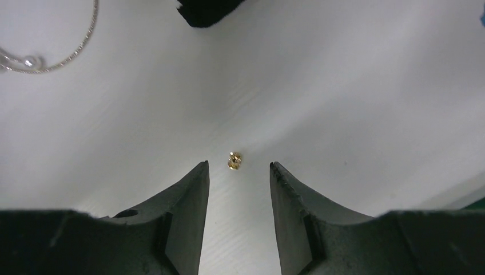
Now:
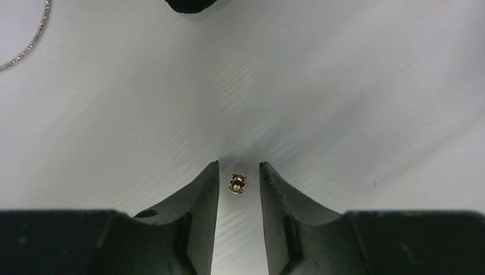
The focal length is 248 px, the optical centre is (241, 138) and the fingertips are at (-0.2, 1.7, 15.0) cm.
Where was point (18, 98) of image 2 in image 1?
[62, 92]
